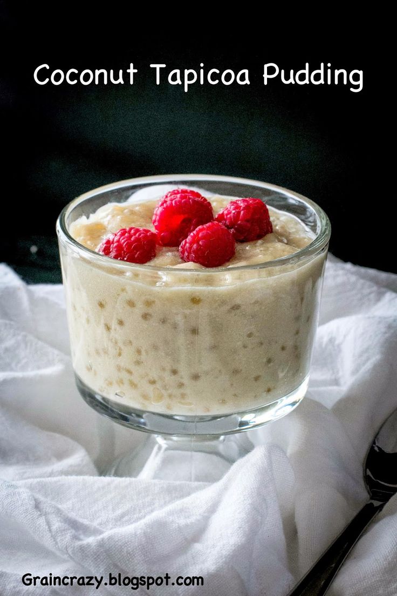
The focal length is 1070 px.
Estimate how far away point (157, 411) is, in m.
0.369
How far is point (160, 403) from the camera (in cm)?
36.6
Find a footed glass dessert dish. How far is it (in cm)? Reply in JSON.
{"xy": [192, 317], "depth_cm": 34.8}
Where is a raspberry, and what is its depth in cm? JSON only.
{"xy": [180, 216], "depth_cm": 37.3}
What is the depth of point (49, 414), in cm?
41.5
